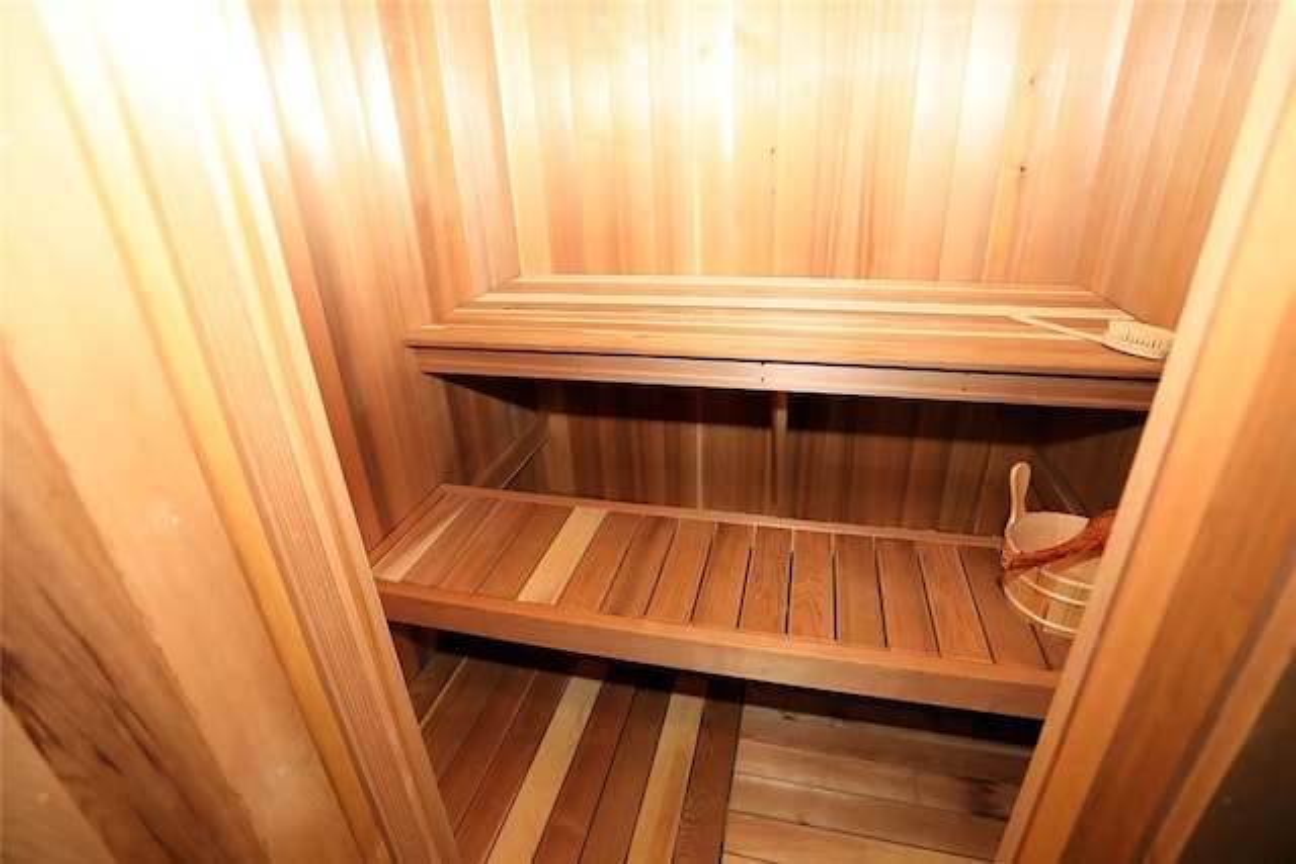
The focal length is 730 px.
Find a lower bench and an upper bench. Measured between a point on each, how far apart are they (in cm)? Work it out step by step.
Lower bench: pixel (727, 595), depth ~ 144.2 cm
Upper bench: pixel (796, 336), depth ~ 138.4 cm
Difference across the image ~ 51.8 cm
Depth difference = 144.2 - 138.4 = 5.8 cm
Straight-line distance = sqrt(difference across the image**2 + depth difference**2) = sqrt(51.8**2 + 5.8**2) = 52.1 cm
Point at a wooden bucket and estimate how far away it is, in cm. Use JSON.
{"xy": [1051, 579], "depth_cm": 128.4}
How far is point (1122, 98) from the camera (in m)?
1.470
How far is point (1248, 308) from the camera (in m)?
0.645
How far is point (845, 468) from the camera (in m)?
2.027
